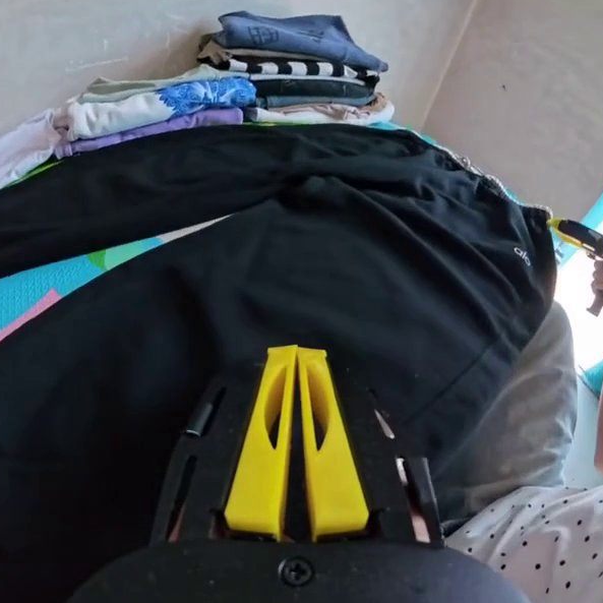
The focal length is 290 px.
Which is nearer to the camera, would you say: the spot at (328, 481) or the spot at (201, 194)? -> the spot at (328, 481)
Could you estimate how far the spot at (224, 260) is from the camera? -> roughly 233 mm
distance camera the spot at (322, 204) -> roughly 311 mm
In this picture, how far from the camera is the spot at (351, 283)? -> roughly 244 mm
How far from the camera would you say the spot at (356, 440) is? -> roughly 74 mm
